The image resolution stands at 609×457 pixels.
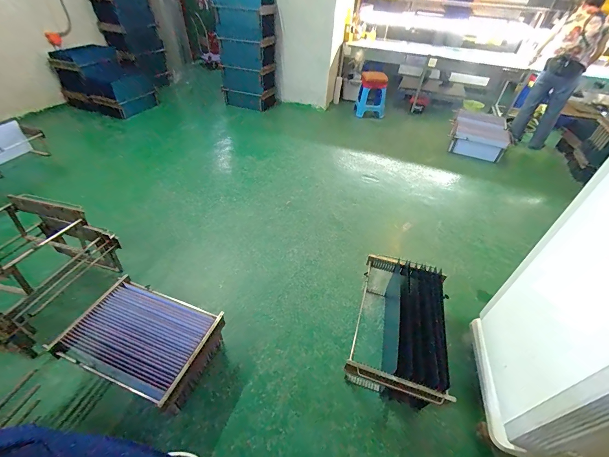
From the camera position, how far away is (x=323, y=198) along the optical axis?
2498mm

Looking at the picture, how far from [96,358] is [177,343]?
351 millimetres

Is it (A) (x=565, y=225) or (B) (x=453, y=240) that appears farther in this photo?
(B) (x=453, y=240)

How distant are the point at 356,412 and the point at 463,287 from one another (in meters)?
1.142

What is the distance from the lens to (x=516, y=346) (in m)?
1.198

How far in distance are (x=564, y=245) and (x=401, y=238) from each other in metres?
1.207

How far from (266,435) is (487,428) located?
97.2 centimetres

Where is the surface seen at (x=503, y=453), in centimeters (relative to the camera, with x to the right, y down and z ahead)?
(85.2, 96.3, 121.2)

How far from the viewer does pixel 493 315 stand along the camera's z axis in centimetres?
139.8

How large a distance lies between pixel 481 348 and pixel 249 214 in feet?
5.830

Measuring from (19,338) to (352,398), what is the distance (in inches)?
61.14

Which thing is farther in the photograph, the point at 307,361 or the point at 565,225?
the point at 307,361

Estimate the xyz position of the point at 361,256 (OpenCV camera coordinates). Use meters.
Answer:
(0.418, 0.205, 2.087)

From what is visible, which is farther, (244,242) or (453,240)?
(453,240)

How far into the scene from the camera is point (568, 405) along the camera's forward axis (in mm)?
893

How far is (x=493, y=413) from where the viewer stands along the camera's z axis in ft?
4.095

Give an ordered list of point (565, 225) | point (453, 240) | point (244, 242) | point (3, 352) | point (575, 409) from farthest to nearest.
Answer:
point (453, 240) > point (244, 242) > point (3, 352) > point (565, 225) > point (575, 409)

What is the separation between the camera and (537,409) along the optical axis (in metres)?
1.008

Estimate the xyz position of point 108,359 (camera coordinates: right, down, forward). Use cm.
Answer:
(-85.5, 56.9, 123.7)

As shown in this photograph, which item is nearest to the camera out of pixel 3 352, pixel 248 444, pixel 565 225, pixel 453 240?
pixel 565 225

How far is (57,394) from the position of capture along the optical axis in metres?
1.186

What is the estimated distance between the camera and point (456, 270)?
2.028 m

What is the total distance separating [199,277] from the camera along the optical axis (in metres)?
1.797
